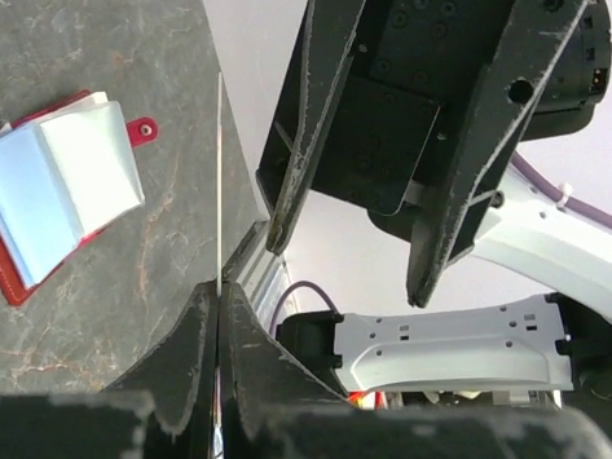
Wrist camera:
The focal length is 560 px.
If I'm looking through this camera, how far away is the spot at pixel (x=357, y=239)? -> The spot at pixel (x=357, y=239) sits about 33.6 inches away.
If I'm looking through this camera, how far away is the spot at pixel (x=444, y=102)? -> The spot at pixel (x=444, y=102) sits about 8.6 inches away.
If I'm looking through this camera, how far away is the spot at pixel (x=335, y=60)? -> The spot at pixel (x=335, y=60) sits about 7.6 inches away.
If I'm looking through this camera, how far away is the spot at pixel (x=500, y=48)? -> The spot at pixel (x=500, y=48) sits about 7.6 inches away.
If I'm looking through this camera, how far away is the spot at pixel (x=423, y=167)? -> The spot at pixel (x=423, y=167) sits about 8.9 inches away.
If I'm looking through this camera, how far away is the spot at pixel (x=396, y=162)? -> The spot at pixel (x=396, y=162) sits about 8.9 inches away.
